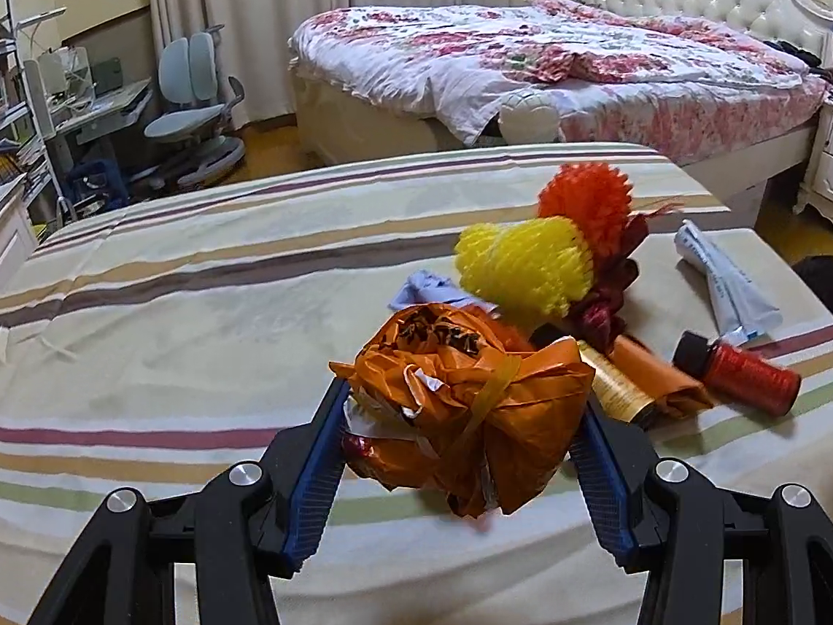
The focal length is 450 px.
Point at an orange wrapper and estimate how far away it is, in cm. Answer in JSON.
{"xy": [460, 415], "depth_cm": 8.4}
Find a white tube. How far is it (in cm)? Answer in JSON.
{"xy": [744, 316], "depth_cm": 22.0}
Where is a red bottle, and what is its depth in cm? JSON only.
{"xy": [736, 372], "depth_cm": 18.2}
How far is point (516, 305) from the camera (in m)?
0.210
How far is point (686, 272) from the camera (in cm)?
27.3
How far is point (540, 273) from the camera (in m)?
0.203
